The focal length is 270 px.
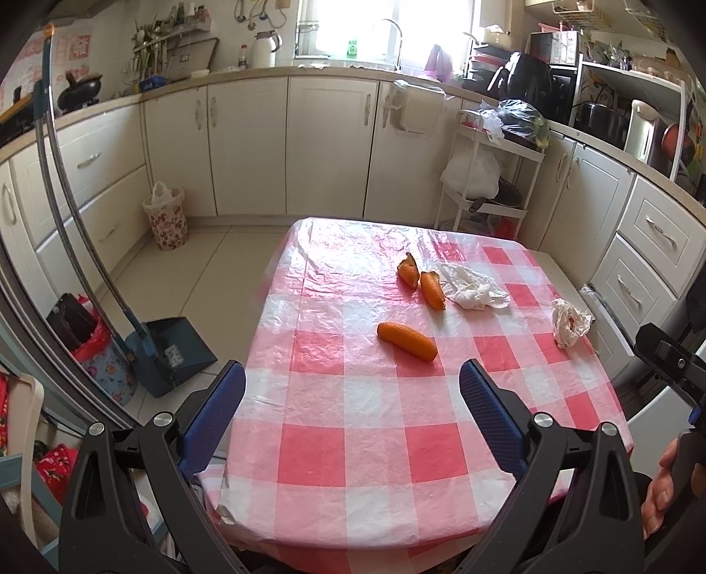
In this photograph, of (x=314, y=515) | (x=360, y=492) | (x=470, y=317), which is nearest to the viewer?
(x=314, y=515)

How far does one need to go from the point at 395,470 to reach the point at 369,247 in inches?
13.43

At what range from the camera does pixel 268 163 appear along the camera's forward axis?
42.38 inches

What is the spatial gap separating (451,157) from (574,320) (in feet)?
3.062

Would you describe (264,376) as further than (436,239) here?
No

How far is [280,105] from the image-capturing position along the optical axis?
0.909 m

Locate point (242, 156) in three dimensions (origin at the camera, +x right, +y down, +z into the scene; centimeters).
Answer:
(-48.0, -57.9, 104.3)

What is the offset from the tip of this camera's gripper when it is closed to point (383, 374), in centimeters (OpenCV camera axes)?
(3.4, 5.5, 13.8)

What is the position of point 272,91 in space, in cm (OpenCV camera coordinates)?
(-31.7, -79.4, 86.5)

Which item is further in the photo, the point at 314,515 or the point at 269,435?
the point at 269,435

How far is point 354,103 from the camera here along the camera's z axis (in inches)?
36.30

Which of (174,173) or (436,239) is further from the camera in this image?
(174,173)

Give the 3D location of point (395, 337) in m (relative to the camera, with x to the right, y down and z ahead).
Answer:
(0.049, 0.056, 0.294)

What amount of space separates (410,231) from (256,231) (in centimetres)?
96.6

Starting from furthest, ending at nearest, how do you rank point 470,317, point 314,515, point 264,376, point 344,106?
1. point 344,106
2. point 470,317
3. point 264,376
4. point 314,515

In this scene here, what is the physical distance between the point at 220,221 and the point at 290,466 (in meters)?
1.317

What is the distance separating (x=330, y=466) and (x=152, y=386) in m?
0.649

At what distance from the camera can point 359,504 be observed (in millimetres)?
163

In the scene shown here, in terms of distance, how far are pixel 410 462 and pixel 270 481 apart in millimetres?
118

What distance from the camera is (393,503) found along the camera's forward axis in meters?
0.164

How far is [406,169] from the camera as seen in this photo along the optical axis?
1.104 m

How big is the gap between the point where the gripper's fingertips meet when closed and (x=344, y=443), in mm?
125

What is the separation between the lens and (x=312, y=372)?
0.260 metres

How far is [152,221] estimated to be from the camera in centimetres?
99.4

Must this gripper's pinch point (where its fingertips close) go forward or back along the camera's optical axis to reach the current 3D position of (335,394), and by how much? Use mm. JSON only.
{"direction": "forward", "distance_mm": 113}

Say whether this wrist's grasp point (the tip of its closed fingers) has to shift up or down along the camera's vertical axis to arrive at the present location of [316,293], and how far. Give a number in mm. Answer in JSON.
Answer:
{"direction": "up", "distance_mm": 26}

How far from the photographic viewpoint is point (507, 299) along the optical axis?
37.7 cm
